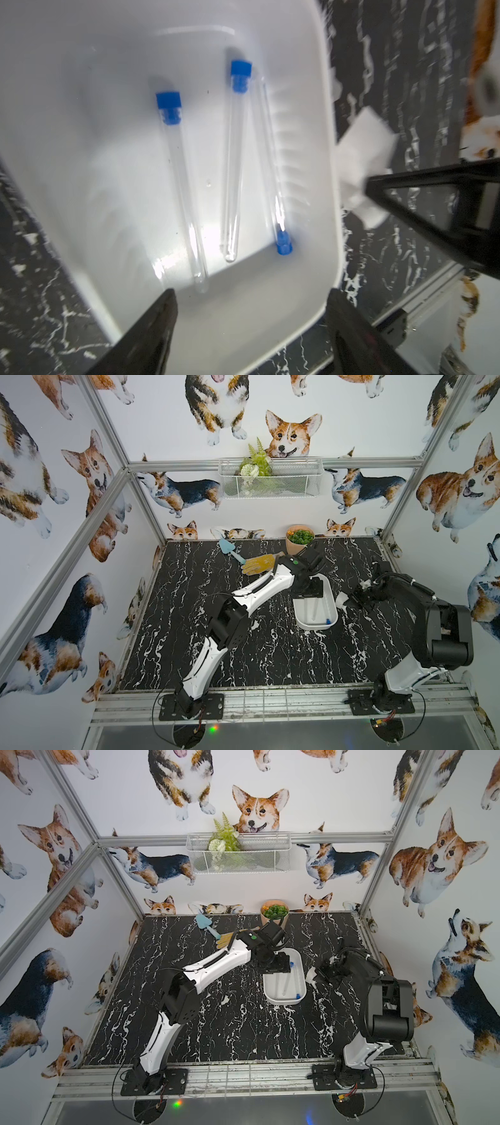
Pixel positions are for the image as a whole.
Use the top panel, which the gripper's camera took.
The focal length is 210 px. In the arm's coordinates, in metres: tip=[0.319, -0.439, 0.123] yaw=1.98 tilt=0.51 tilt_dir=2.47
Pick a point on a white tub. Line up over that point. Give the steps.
White tub: at (53, 108)
Spot straight below the gripper: (201, 216)
Offset right in the picture ≈ -0.084 m
Offset up in the picture ≈ 0.080 m
Picture right, in the arm's axes = (cos(yaw), sin(yaw)) = (cos(1.98), sin(1.98)) = (-0.398, 0.917)
Picture up, in the arm's axes = (-sin(yaw), cos(yaw)) = (-0.917, -0.398)
Move = offset right · picture right + offset up · picture up = -0.084 · (-0.398, 0.917) + 0.080 · (-0.917, -0.398) = (-0.040, -0.109) m
Goal = tip + move = (0.319, -0.439) + (-0.040, -0.109) = (0.279, -0.548) m
Distance to move = √((-0.040)² + (-0.109)²) = 0.116 m
Already lined up (within 0.02 m)? 0.116 ≥ 0.02, so no
